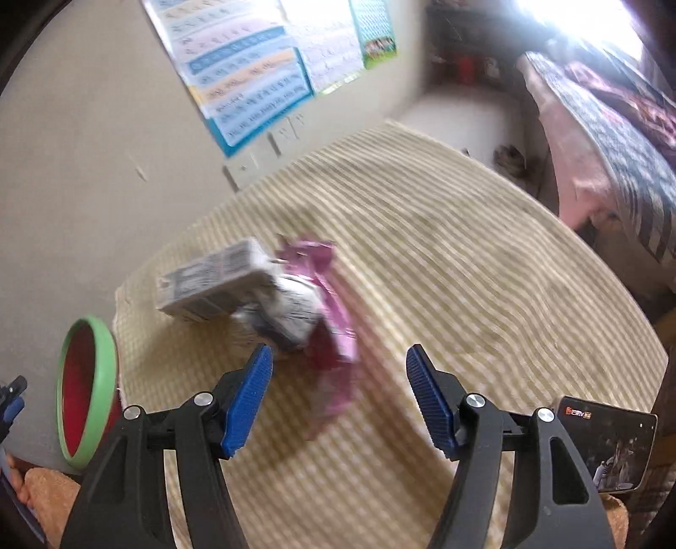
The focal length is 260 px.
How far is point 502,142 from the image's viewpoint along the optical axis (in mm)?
960

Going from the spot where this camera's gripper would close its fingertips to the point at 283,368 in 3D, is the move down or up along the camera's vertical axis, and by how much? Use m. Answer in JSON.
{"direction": "down", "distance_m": 0.030}

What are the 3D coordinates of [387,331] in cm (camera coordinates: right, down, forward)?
(3.5, 3.4, 18.5)

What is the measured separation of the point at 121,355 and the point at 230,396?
0.302 metres

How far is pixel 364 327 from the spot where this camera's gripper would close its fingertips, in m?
0.065

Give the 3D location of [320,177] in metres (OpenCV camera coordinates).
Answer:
(-0.024, -0.138, 0.313)

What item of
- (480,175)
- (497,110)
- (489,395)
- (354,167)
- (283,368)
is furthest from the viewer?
(497,110)

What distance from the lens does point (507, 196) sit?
232mm

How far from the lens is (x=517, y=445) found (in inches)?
2.30

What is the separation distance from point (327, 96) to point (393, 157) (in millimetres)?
667

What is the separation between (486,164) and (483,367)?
107.2cm

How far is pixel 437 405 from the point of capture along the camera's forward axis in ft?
0.249

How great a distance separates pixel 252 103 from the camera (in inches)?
21.03

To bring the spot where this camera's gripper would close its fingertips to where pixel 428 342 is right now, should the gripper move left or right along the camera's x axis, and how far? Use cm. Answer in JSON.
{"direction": "right", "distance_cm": 6.5}

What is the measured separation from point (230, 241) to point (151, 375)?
0.184 m

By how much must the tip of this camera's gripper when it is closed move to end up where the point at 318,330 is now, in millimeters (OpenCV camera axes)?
(-15, -6, 43)

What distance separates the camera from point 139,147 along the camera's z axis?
1.157 feet

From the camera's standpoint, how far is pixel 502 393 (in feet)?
0.471

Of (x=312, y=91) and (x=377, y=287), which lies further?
(x=312, y=91)

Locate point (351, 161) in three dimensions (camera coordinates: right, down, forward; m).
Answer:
(0.017, -0.164, 0.316)

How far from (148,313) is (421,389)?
0.326 meters

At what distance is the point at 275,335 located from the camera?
16.4 centimetres

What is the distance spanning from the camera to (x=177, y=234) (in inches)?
20.41

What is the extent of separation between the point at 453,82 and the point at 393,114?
103.0 centimetres

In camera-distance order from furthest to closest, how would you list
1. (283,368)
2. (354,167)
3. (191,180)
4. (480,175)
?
(191,180)
(354,167)
(480,175)
(283,368)

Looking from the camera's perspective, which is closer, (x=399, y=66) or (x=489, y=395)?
(x=489, y=395)

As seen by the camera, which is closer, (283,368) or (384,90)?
(283,368)
